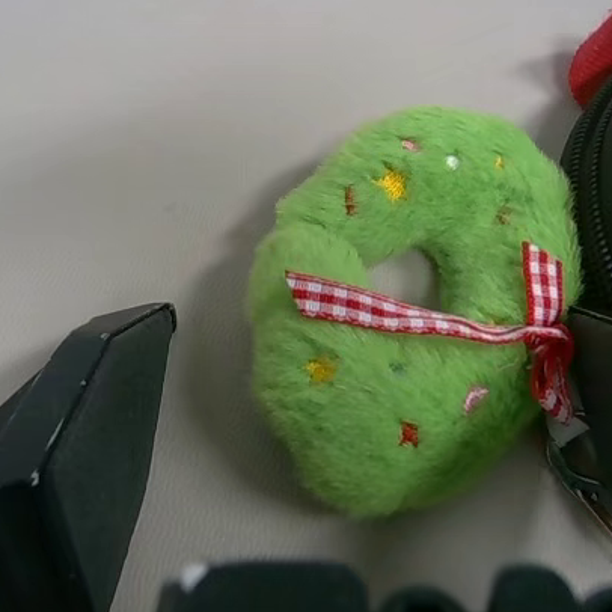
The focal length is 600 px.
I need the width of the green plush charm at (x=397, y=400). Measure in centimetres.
~5.6 cm
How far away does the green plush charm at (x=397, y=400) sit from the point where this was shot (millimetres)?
~89 mm
